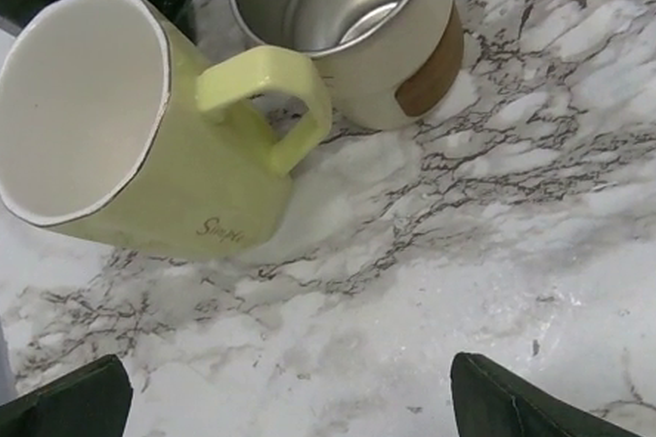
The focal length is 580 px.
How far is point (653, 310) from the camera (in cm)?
21.5
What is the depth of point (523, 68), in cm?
24.5
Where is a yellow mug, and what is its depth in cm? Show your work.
Position in the image: (123, 140)
Edge pixels: (111, 244), (187, 39)
Size in pixels = √((187 − 111)² + (244 − 39)²) = 219 px
True size ≈ 7.5 cm
Distance from the camera = focal length × true size / size in pixels = 580 × 7.5 / 219 = 19.9 cm
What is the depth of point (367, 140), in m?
0.270
